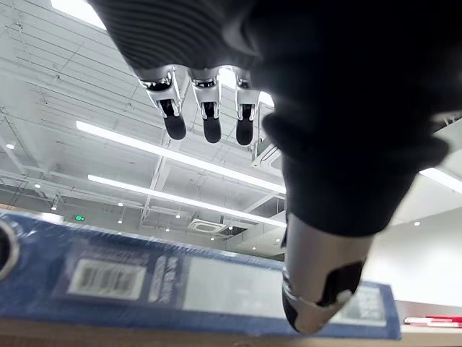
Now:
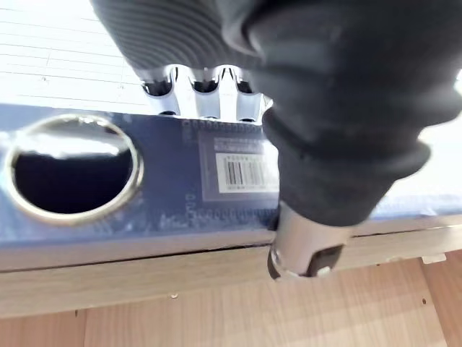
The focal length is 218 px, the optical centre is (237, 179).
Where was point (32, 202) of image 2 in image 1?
out of view
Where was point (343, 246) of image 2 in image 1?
on the gripper
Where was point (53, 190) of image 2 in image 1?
out of view
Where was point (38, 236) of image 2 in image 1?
out of view
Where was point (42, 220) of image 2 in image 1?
out of view
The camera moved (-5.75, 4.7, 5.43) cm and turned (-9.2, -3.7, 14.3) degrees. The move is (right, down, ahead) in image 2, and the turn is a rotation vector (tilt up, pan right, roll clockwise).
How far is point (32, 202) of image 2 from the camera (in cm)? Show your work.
Same point in image 1: out of view, so can't triangulate
Depth by eye ≈ 7.8 cm
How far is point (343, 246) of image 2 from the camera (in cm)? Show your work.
Same point in image 1: it moves with the camera, so can't triangulate
Depth by eye ≈ 8.3 cm
